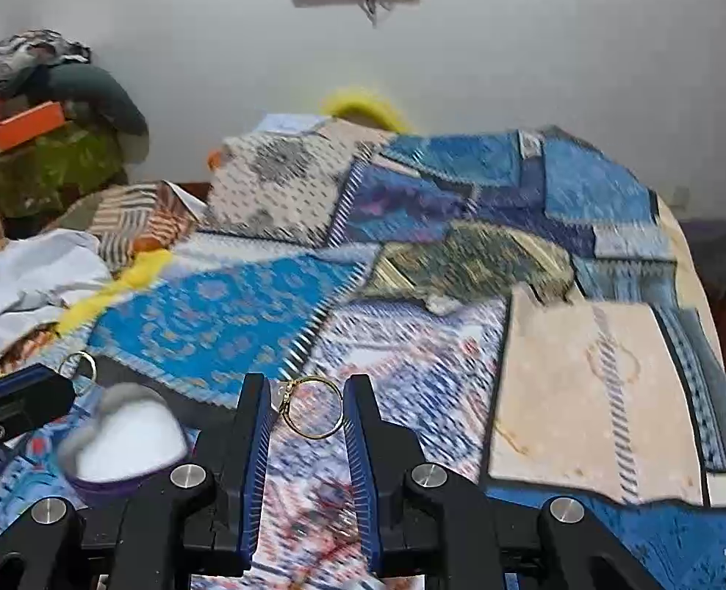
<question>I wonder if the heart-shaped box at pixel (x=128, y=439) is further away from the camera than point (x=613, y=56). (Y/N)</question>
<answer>N</answer>
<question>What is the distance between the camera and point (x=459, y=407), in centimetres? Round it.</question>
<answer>approximately 29 centimetres</answer>
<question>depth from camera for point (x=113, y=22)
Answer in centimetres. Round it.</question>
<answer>approximately 135 centimetres</answer>
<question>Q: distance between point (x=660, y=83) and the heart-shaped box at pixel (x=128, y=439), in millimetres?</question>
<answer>approximately 1711 millimetres</answer>
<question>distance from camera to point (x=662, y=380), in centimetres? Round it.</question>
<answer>approximately 31 centimetres</answer>
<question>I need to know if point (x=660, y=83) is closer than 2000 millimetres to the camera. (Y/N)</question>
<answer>Y</answer>
